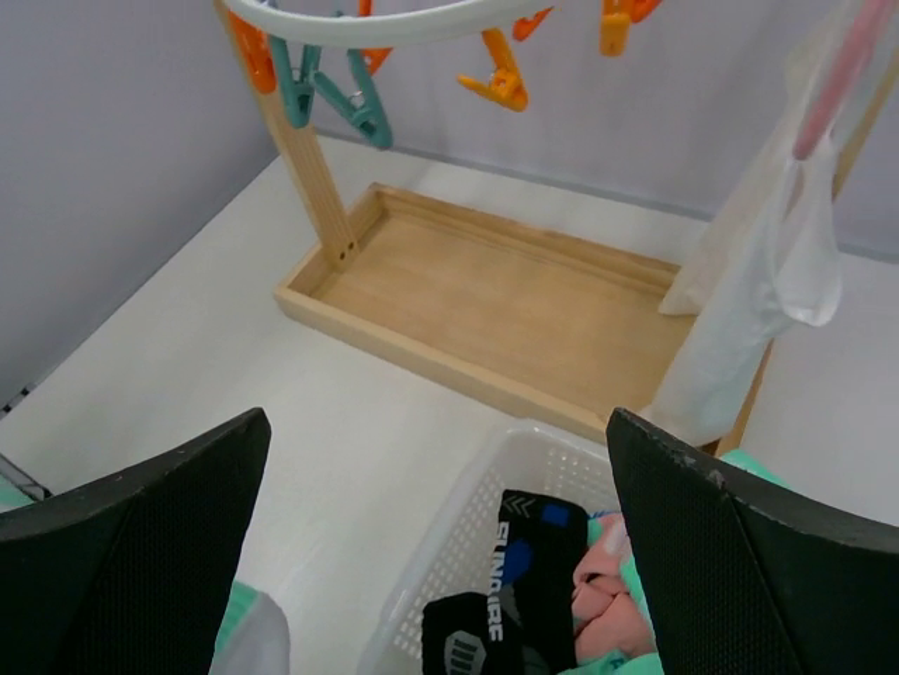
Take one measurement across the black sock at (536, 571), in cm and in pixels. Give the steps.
Physical size ≈ 12.1 cm
Opposite edges: (531, 645), (543, 495)
Size in the image = √((543 − 531)² + (645 − 495)²) = 150 px
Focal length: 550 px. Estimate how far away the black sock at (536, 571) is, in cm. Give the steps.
Distance = focal length × physical size ÷ size in the image = 550 × 12.1 ÷ 150 = 44.4 cm
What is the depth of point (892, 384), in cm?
56.5
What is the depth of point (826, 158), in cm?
24.3
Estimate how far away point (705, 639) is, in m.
0.094
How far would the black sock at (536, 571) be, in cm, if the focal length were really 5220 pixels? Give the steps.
Distance = focal length × physical size ÷ size in the image = 5220 × 12.1 ÷ 150 = 421.1 cm
